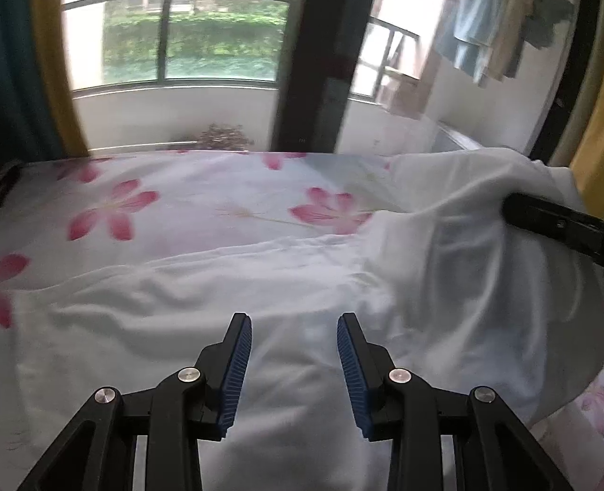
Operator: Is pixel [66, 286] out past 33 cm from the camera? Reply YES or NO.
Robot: NO
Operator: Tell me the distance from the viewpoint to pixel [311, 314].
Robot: 20.1 cm
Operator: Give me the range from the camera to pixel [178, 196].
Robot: 28.0 cm
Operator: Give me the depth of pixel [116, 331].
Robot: 15.8 cm
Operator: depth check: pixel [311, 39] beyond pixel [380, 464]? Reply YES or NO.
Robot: YES
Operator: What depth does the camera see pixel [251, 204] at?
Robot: 29.5 cm
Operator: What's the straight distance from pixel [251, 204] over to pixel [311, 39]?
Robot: 25.7 cm
